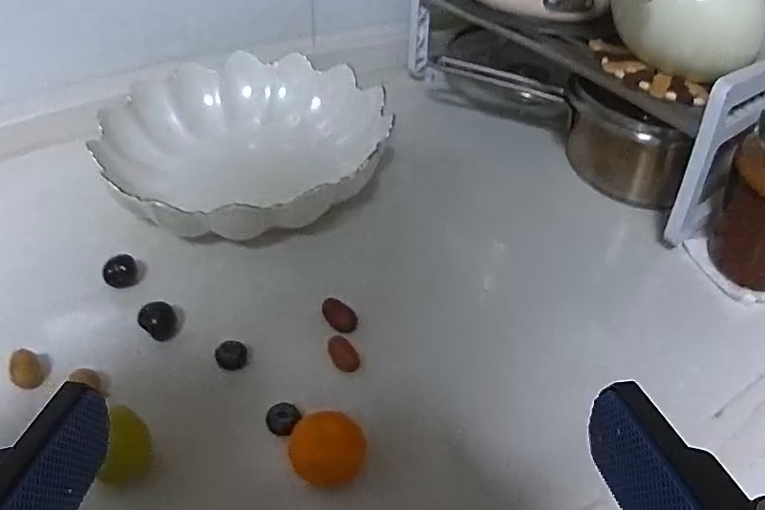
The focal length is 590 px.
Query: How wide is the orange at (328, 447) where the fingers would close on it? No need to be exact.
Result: About 5 centimeters.
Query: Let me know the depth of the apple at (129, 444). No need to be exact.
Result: About 30 centimeters.
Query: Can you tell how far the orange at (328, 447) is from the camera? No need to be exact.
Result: About 31 centimeters.
